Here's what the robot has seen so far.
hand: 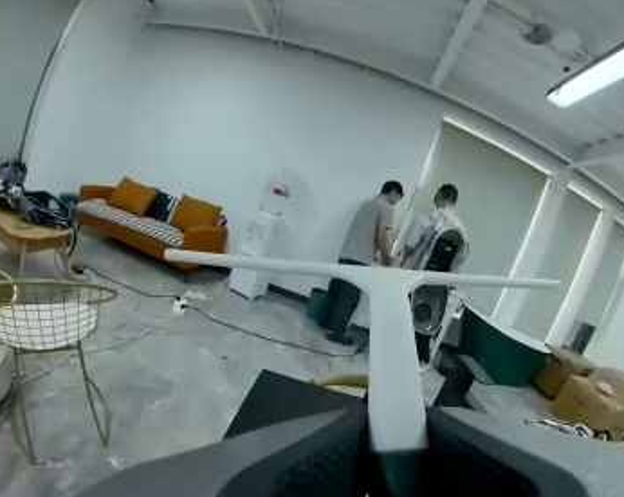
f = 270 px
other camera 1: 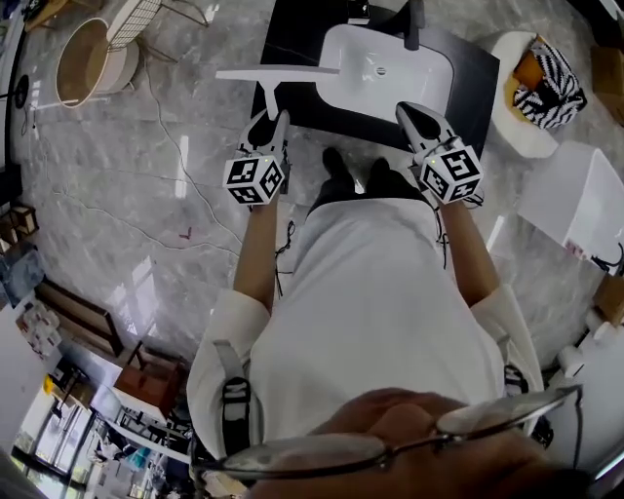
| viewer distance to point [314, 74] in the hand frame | 2.8 metres. |
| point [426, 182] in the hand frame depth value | 2.7 metres. |
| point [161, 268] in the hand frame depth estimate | 2.7 metres. |
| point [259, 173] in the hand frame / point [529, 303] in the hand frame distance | 3.6 metres. |
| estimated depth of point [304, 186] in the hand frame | 2.9 metres. |
